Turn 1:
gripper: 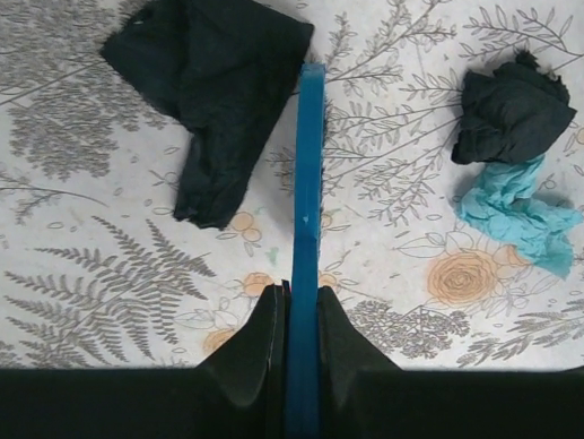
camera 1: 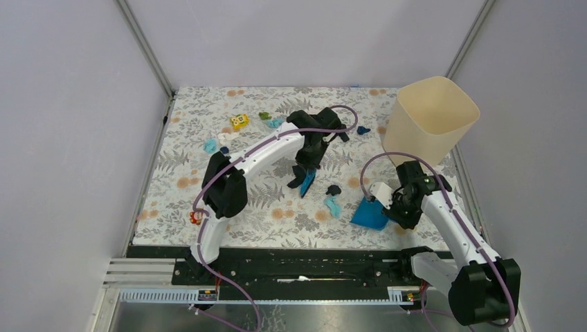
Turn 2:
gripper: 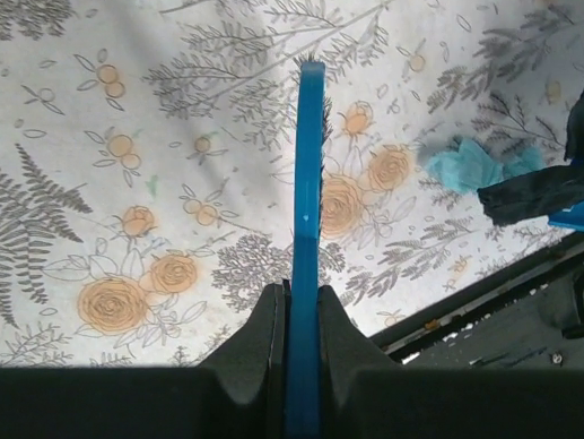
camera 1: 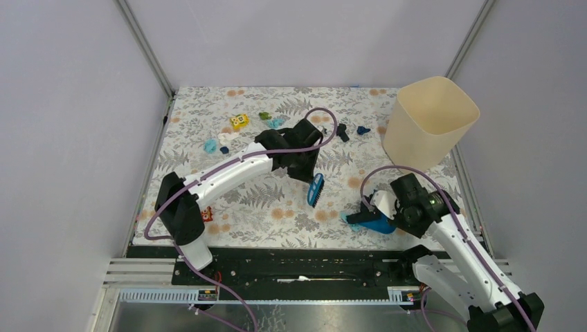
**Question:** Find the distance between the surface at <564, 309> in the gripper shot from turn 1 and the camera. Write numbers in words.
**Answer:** two hundred eighty-three millimetres

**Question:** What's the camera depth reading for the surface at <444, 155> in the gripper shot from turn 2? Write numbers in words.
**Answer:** three hundred seven millimetres

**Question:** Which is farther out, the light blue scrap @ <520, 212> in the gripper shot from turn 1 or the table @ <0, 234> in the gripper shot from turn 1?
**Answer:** the table

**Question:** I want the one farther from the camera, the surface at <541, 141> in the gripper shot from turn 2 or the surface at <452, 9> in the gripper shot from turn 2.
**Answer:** the surface at <541, 141> in the gripper shot from turn 2

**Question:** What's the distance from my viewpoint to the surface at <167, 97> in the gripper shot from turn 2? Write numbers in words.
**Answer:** two hundred sixty millimetres

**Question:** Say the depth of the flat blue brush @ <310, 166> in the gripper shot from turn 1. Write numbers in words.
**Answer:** one hundred fifty-two millimetres

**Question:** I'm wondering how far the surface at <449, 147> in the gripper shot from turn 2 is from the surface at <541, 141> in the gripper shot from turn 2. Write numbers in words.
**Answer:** seventy millimetres

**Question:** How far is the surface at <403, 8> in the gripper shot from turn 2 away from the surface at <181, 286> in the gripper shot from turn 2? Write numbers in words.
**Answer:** two hundred eight millimetres

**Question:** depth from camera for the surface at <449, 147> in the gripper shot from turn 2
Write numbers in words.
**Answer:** three hundred seven millimetres

